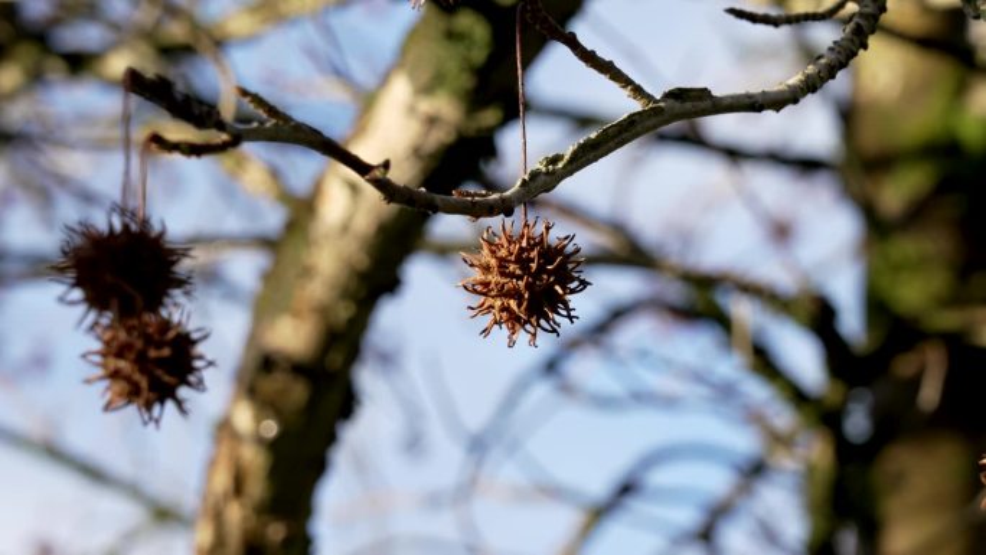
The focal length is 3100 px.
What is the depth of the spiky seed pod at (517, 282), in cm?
88.4
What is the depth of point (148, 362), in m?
0.954
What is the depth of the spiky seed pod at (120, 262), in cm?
95.6
